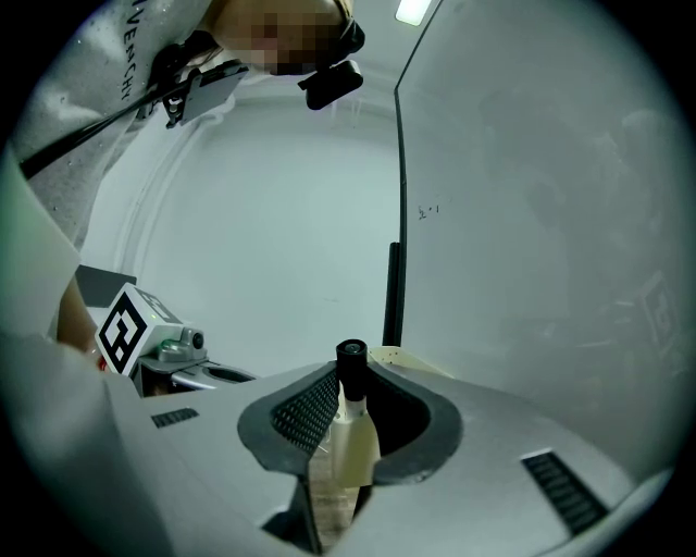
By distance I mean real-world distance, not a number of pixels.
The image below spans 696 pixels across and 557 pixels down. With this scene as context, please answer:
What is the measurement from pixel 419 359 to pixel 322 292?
3.893ft

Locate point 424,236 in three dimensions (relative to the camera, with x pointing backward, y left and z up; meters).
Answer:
(-0.207, -0.101, 0.055)

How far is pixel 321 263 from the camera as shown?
4.422 ft

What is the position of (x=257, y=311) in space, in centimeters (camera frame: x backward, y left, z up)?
(-121.8, 75.0, -27.5)

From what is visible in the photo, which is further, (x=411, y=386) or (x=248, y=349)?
(x=248, y=349)

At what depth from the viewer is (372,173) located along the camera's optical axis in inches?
61.32

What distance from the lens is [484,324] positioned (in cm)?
10.9

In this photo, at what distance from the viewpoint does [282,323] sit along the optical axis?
48.79 inches

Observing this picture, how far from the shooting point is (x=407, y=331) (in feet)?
0.716

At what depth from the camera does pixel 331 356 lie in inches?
50.14

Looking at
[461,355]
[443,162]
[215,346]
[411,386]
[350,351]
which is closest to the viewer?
[411,386]

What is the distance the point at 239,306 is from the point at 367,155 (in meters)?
1.987

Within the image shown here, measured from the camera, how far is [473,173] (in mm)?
128

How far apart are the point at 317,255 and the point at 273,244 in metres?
0.385

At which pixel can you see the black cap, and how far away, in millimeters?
(350, 355), 97 millimeters

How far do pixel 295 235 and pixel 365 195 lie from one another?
2.569 feet

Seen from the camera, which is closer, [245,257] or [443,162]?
[443,162]

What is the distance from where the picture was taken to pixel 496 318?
0.100m

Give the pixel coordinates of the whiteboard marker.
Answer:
(350,434)
